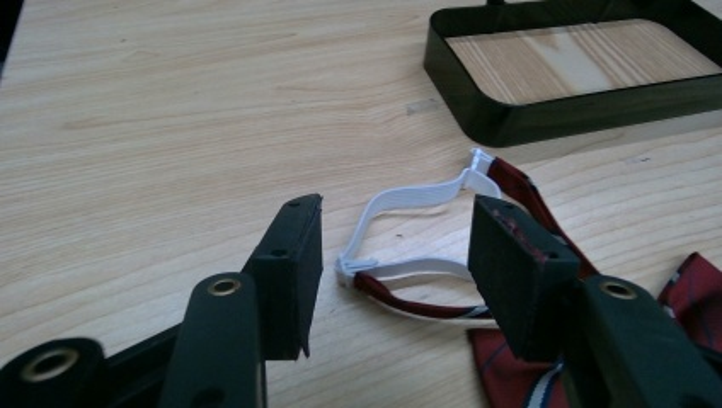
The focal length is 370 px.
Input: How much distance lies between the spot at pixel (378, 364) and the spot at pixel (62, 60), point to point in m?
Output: 0.263
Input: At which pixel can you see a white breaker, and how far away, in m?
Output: Can't see any white breaker.
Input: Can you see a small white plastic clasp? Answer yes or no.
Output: Yes.
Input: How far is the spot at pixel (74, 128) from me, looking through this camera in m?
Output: 0.198
